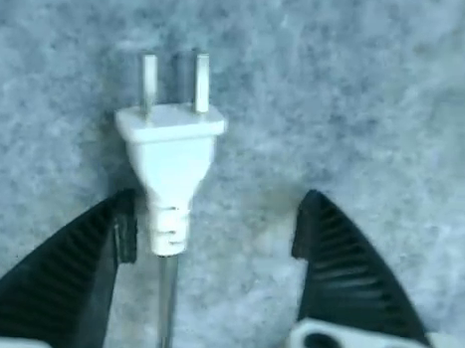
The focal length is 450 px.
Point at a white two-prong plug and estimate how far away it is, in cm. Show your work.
Location: (171, 138)
Edge pixels: (130, 162), (215, 140)
Span in the image = √((215 − 130)² + (162 − 140)²) = 88 px
Physical span ≈ 2.3 cm
Distance from the camera = focal length × physical span / span in the image = 450 × 2.3 / 88 = 11.8 cm
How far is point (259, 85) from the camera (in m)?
0.12
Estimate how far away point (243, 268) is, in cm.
13.6
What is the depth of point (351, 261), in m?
0.10
